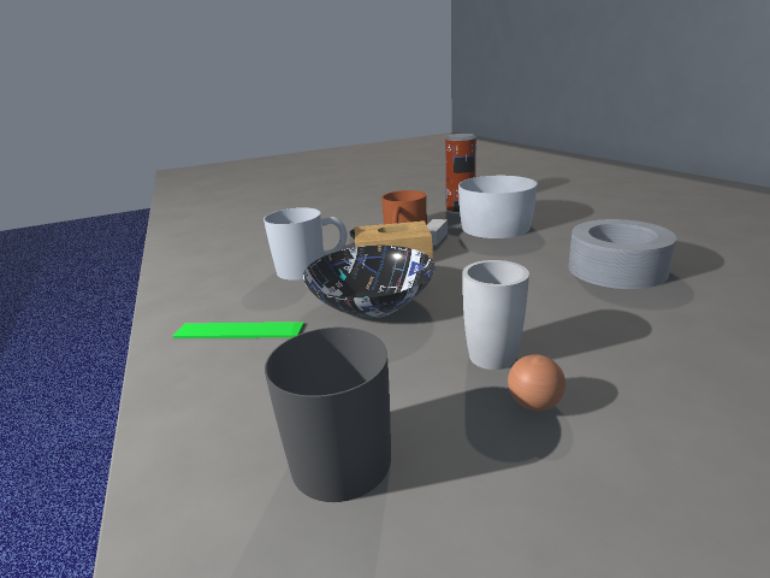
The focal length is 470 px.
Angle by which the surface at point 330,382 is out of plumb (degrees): 2
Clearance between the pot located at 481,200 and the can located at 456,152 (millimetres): 29
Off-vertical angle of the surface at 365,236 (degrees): 88
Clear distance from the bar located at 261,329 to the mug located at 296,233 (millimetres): 120
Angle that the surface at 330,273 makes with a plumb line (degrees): 41
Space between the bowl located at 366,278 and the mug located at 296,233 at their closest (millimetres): 48
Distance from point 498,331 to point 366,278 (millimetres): 229
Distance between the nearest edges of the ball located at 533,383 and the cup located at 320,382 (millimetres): 100
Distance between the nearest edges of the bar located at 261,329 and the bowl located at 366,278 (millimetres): 31
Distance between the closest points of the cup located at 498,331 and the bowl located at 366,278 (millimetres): 65
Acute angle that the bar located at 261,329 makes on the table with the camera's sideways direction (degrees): 6
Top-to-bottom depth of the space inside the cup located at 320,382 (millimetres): 84
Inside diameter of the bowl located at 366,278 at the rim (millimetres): 146
